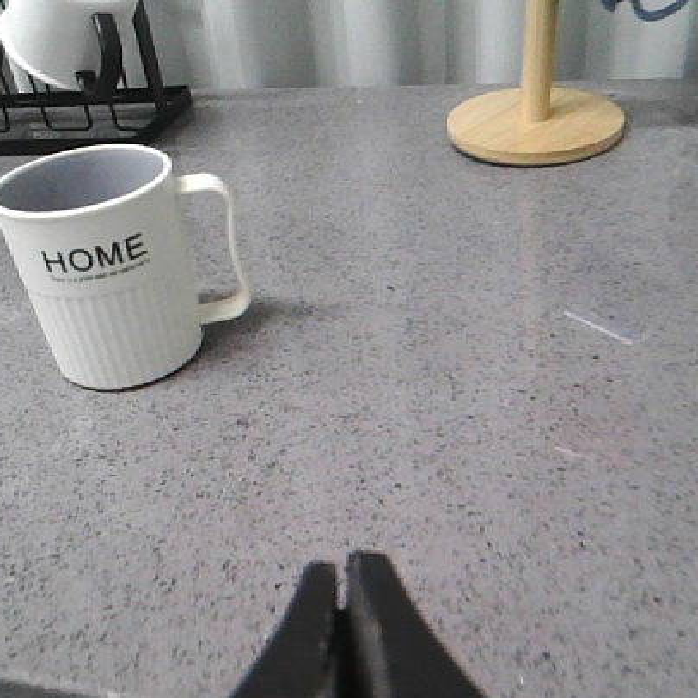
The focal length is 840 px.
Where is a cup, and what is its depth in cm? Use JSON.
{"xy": [88, 215], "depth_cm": 35.9}
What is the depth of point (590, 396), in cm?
37.7
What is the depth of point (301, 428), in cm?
37.9
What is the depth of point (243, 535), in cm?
32.9
